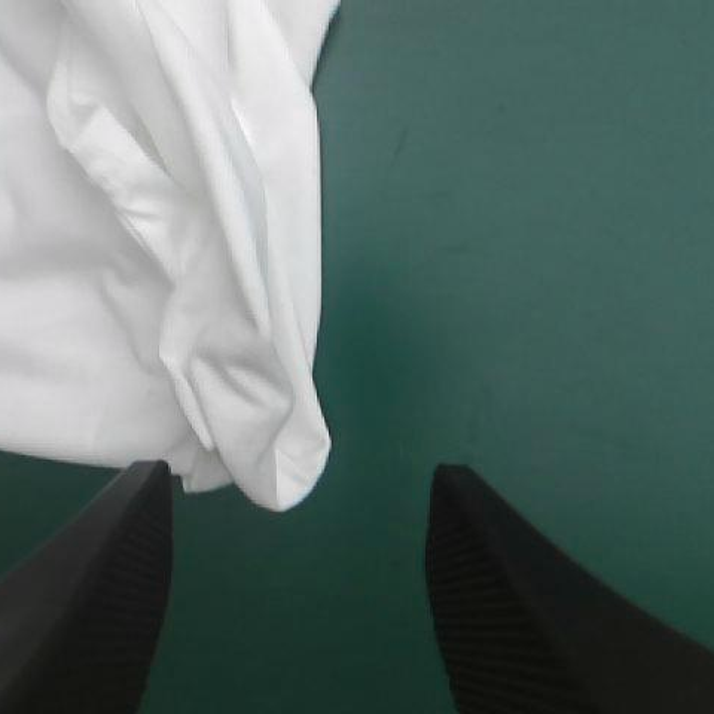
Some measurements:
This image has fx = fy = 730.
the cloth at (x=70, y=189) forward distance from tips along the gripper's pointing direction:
17 cm
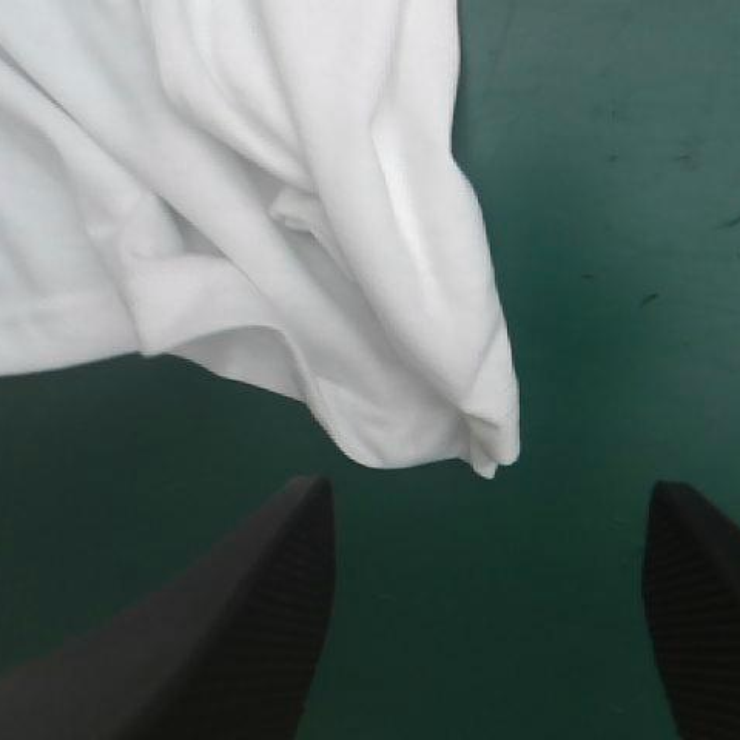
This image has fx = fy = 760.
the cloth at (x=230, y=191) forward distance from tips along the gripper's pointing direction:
11 cm
